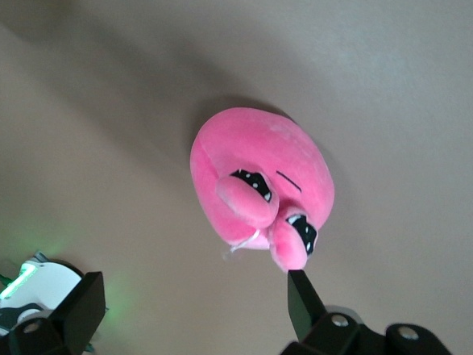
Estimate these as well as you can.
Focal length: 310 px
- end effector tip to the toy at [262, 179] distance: 0.148 metres.
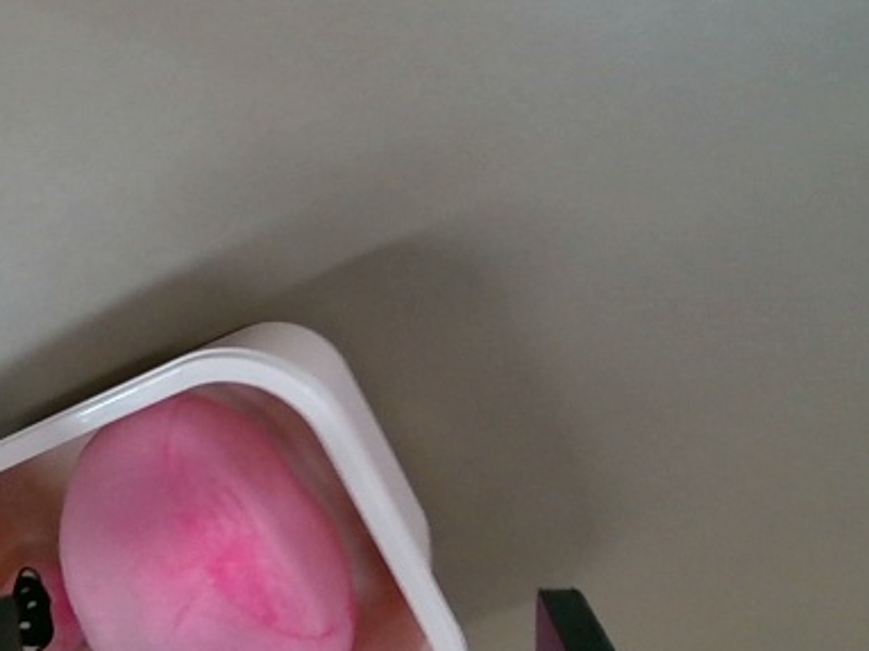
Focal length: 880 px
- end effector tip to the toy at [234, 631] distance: 0.320 metres.
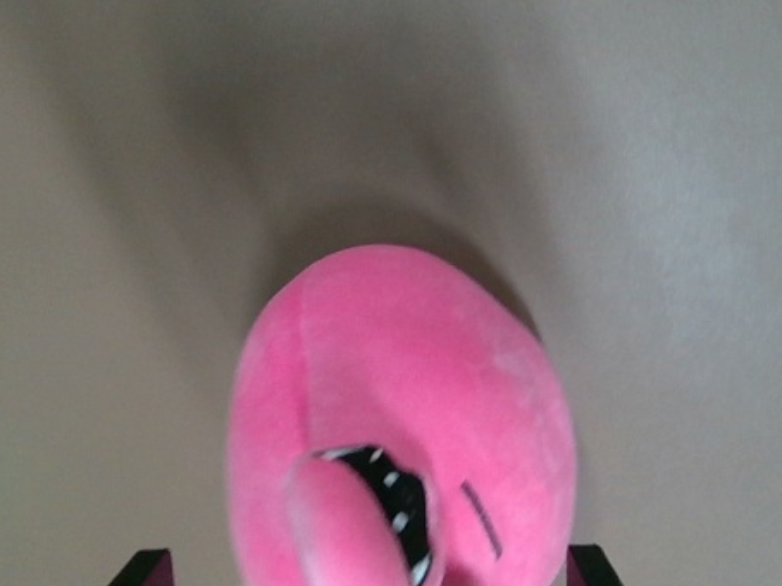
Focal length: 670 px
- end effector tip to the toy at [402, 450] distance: 0.063 metres.
